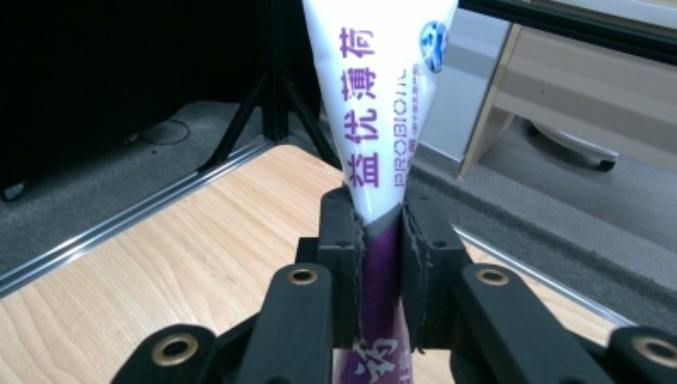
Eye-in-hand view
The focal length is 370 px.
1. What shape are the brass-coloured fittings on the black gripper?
They are round rings with a hole in the middle.
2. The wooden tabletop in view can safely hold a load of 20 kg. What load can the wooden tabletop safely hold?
20 kg
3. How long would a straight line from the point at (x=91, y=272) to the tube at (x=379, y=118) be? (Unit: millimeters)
I get 376 mm.
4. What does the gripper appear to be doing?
It is gripping a white and purple tube above a wooden table.
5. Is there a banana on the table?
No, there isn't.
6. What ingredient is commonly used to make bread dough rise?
Yeast
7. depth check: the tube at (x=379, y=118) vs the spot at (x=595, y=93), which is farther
The spot at (x=595, y=93) is more distant.
